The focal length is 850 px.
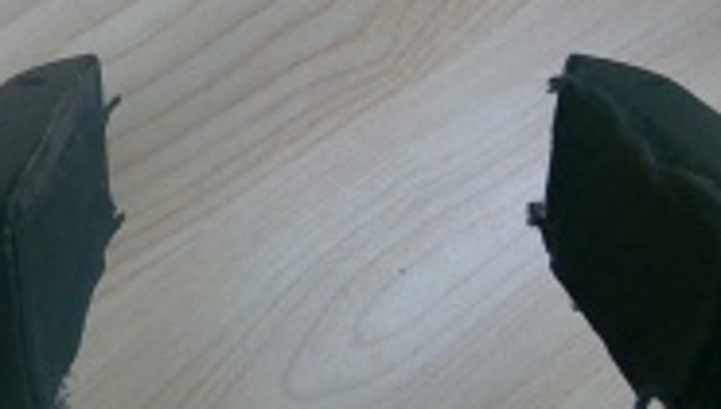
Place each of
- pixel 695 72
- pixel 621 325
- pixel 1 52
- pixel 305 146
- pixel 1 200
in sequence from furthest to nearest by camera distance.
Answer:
1. pixel 695 72
2. pixel 305 146
3. pixel 1 52
4. pixel 621 325
5. pixel 1 200

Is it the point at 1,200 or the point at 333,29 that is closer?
the point at 1,200

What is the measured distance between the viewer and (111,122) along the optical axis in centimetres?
19.7

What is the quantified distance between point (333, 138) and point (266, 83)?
2.2 centimetres

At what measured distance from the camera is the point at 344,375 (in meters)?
0.214

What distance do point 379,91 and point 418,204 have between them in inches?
1.20

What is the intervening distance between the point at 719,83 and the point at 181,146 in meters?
0.152

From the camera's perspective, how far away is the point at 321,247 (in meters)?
0.213

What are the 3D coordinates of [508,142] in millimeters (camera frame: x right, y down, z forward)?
(38, -17, 228)

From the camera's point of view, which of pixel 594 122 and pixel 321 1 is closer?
pixel 594 122

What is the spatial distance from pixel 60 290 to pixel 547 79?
171 millimetres

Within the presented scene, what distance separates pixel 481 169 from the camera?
22.6 centimetres

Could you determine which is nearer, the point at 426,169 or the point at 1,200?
the point at 1,200

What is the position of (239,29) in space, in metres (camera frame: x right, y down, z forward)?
(-0.030, -0.044, 0.206)

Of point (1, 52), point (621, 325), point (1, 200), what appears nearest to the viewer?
point (1, 200)

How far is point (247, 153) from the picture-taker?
0.679 feet

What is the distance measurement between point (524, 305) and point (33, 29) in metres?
0.142

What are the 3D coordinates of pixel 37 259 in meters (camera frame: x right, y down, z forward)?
(-0.031, 0.005, 0.080)

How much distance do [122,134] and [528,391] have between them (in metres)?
0.123

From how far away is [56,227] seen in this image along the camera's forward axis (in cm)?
8.6

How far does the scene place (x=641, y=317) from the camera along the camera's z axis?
0.306 feet

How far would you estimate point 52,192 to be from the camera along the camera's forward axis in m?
0.085

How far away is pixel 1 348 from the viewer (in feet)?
0.253
